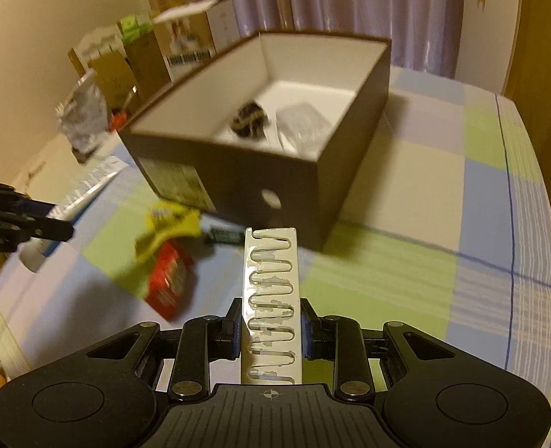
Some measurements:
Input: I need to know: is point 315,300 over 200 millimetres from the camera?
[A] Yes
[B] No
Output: A
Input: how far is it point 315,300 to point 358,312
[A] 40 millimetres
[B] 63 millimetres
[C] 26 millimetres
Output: A
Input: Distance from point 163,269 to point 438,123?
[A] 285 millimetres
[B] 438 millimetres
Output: B
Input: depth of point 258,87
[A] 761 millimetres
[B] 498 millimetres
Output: B
